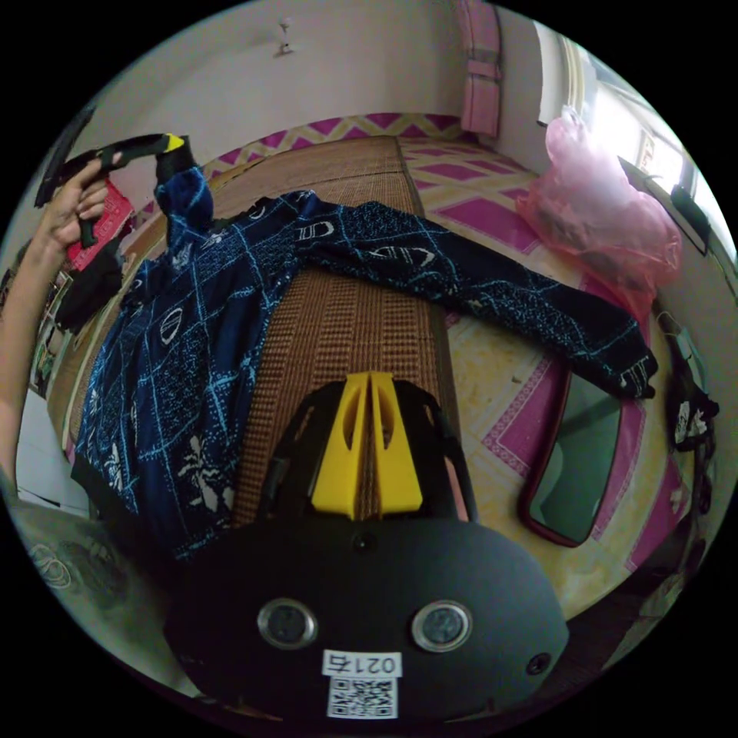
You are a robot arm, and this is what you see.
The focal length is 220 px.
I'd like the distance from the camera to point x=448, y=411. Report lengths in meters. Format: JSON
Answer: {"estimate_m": 0.204}
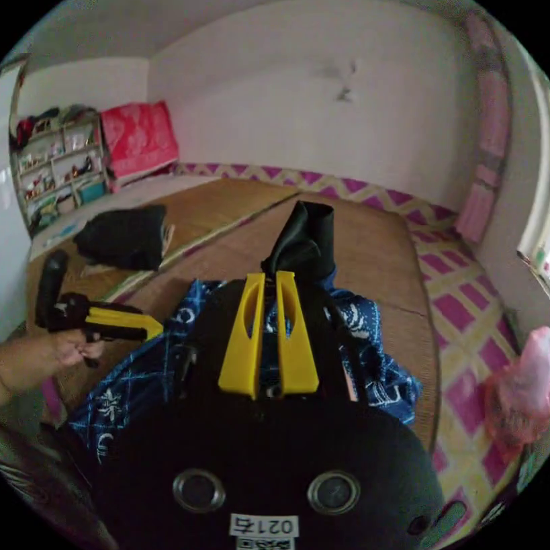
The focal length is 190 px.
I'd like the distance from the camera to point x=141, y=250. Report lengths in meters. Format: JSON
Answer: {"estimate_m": 0.566}
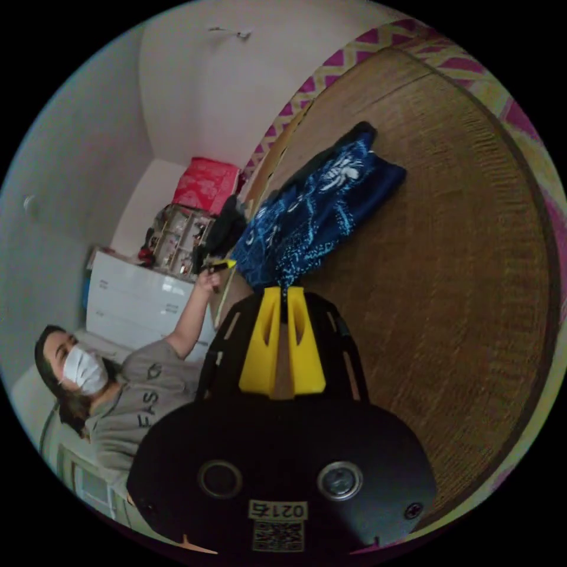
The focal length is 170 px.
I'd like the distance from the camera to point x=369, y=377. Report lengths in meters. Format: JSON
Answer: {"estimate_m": 0.164}
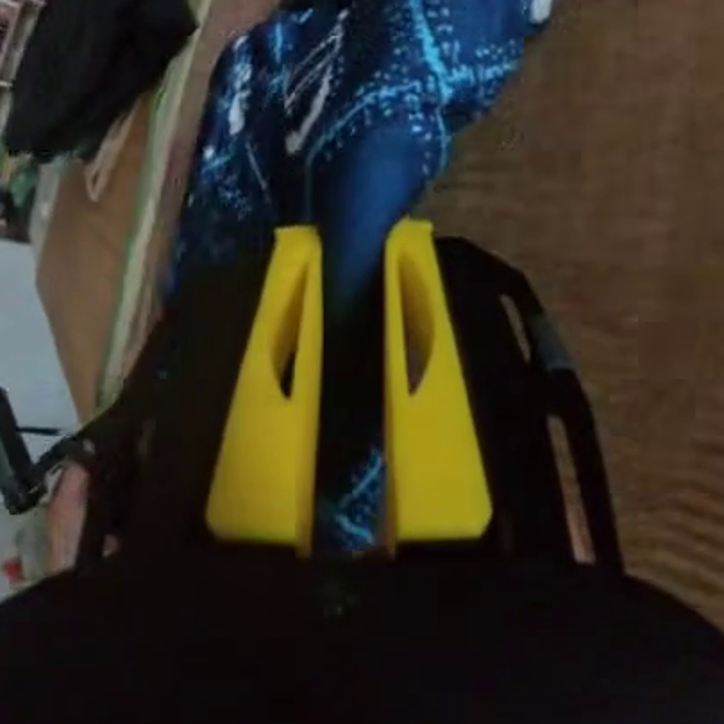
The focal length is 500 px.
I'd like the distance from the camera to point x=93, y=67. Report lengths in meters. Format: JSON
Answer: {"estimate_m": 0.523}
